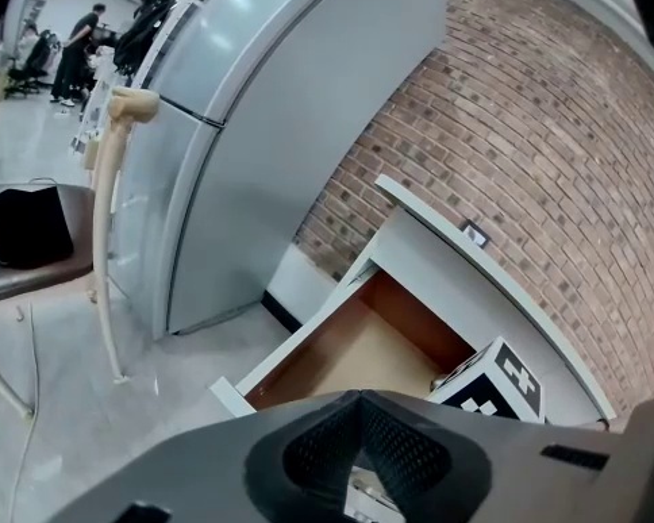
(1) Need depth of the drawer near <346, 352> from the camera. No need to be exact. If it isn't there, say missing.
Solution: 33 cm
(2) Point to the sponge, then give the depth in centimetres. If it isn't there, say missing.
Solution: missing
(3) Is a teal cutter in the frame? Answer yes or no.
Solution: No
